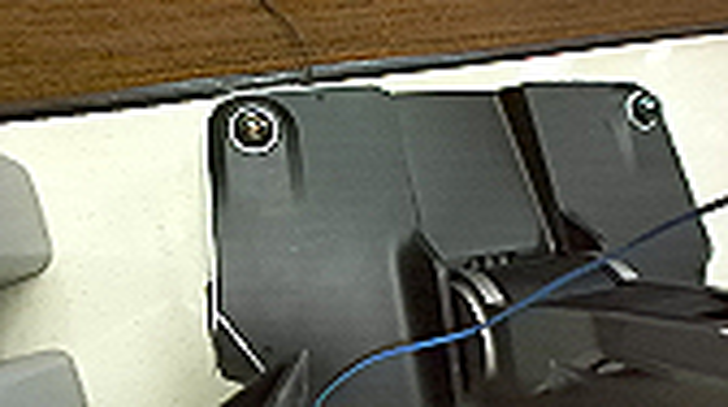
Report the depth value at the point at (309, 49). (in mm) It's 766 mm away.
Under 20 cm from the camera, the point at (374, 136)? Nope.
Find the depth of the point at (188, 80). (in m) About 0.709 m from the camera.
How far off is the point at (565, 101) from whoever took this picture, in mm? I'd estimate 535 mm.
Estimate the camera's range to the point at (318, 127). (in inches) The depth is 17.8 in.
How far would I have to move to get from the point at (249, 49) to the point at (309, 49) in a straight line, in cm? Somewhere around 11.4 cm.
